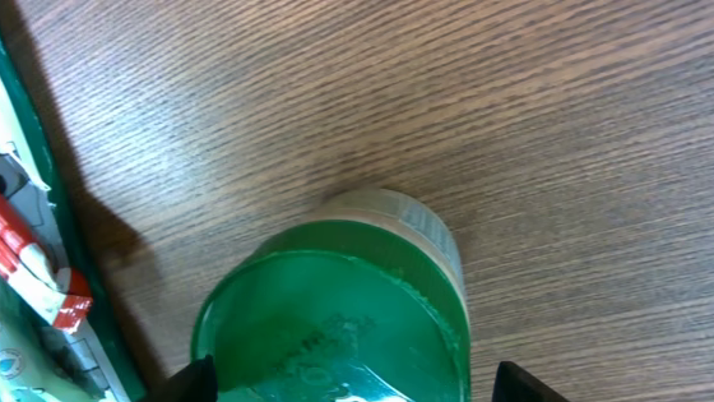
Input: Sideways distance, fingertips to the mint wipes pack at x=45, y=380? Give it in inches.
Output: left: 5.4
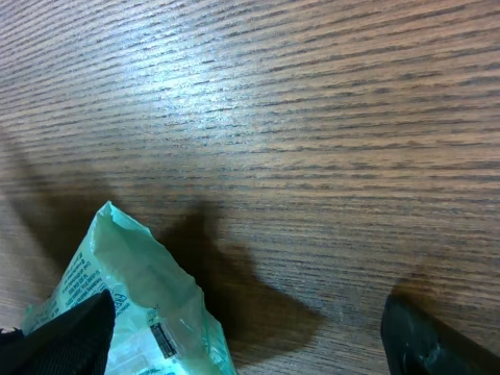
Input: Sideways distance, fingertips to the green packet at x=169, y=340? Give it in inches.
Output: left: 0.9
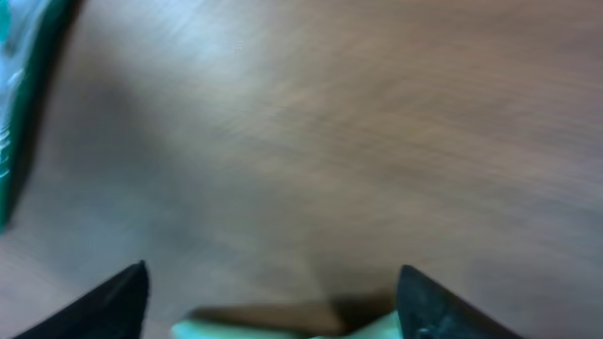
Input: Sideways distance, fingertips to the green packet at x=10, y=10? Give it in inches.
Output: left: 5.4
